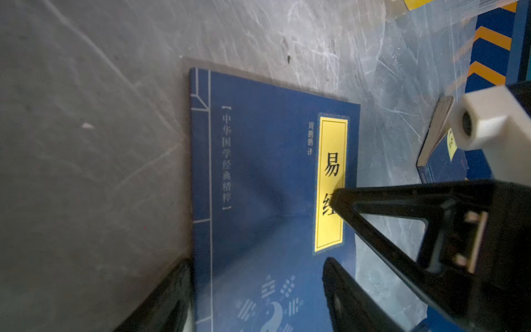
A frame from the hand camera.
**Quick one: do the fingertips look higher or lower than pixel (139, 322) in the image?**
In the image, the fingertips appear higher than pixel (139, 322).

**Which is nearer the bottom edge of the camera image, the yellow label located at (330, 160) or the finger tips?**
The finger tips are closer to the bottom edge than the yellow label located at (330, 160).

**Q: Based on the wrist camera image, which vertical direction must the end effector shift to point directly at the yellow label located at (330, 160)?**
To be aimed dead at the yellow label located at (330, 160), I should move in my camera view up.

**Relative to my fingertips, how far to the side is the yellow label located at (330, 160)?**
The side-to-side move that centers the gripper on the yellow label located at (330, 160) is 2.2 inches right.

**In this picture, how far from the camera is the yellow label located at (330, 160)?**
The z-distance from the camera to the yellow label located at (330, 160) is 5.4 inches.

